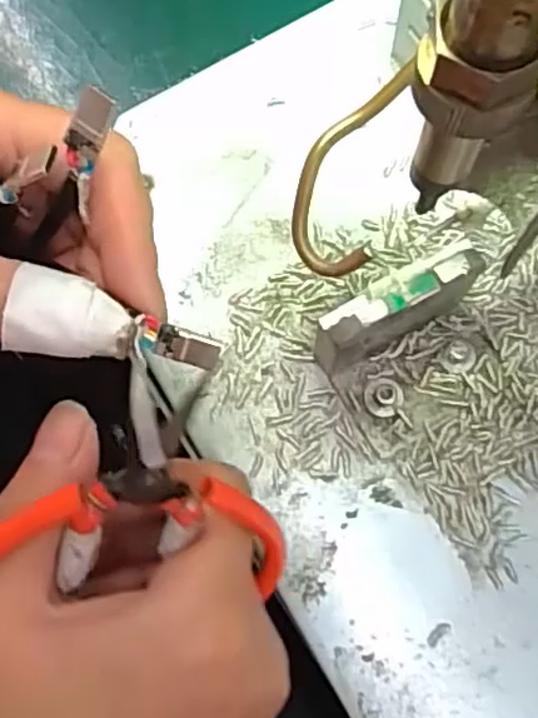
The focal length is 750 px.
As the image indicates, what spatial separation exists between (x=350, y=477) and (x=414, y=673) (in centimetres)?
5.8

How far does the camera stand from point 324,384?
244mm

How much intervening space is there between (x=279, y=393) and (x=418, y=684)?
0.306 ft

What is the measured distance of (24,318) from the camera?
0.17 meters

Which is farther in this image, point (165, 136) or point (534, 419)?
point (165, 136)

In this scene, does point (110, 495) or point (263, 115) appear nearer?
point (110, 495)

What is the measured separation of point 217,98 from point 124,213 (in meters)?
0.12

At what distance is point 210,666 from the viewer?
177 mm

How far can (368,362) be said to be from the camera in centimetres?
24.2

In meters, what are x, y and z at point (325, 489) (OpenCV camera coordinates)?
(0.018, 0.040, 0.237)

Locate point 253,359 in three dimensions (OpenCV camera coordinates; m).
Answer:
(-0.005, 0.000, 0.247)

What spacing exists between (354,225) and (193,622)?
5.60 inches

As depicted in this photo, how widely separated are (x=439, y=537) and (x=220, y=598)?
3.24 inches

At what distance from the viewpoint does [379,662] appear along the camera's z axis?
0.738 ft

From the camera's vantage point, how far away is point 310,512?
0.23 m

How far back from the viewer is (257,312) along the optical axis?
251 mm

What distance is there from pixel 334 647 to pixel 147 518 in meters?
0.07

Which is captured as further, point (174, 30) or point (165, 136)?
point (174, 30)

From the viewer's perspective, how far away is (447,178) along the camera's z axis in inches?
5.70

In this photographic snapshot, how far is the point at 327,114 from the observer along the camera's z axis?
0.887ft

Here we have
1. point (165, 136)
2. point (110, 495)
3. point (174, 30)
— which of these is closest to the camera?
point (110, 495)

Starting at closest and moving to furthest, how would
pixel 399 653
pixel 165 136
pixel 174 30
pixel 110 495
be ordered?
pixel 110 495, pixel 399 653, pixel 165 136, pixel 174 30

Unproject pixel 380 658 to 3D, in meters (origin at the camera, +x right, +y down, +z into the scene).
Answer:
(0.032, 0.086, 0.225)
